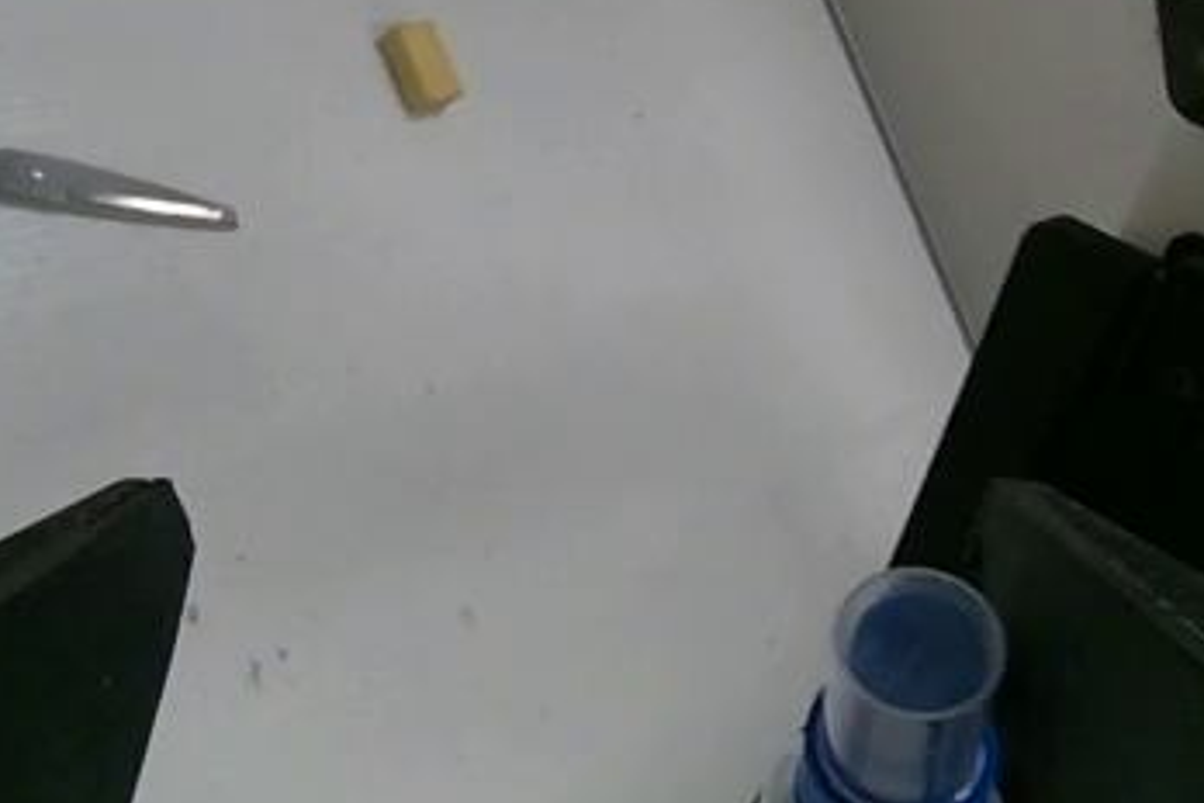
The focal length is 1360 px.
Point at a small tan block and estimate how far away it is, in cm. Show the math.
Pixel: (420, 67)
Opposite edges: (401, 22), (438, 108)
Apparent size = √((438 - 401)² + (108 - 22)²) = 94 px
True size ≈ 3.6 cm
Depth = focal length × true size / apparent size = 1360 × 3.6 / 94 = 52.1 cm
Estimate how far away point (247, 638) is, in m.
0.41
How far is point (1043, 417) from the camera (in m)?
0.22
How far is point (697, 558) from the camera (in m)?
0.58
